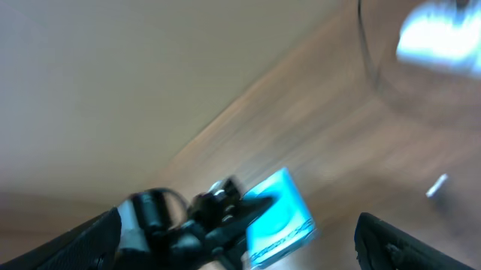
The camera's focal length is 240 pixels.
Prompt: To aim at the phone, where should the TCP go, across and up or down?
Response: 4.5 cm right / 12.0 cm down

Prompt: Robot, how far forward along the tool axis is the phone from your fingertips?
Response: approx. 11.3 cm

